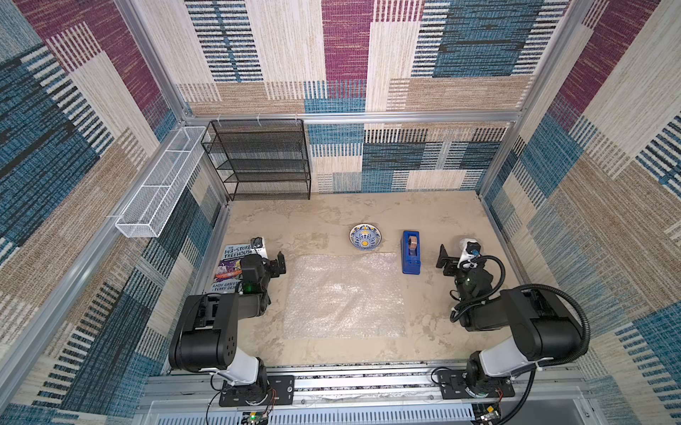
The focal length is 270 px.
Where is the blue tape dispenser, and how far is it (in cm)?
(410, 244), 97.7 cm
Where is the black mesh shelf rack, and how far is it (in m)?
(266, 159), 1.128 m
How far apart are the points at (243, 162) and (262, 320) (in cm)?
64.0
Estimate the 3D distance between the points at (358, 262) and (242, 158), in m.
0.643
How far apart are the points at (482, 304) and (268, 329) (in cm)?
63.3
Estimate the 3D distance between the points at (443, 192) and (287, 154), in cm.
72.5
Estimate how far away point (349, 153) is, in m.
1.110
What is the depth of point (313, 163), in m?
1.147
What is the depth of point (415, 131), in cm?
103.4
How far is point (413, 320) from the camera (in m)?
0.873
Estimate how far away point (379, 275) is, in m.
0.978
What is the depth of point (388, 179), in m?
1.223
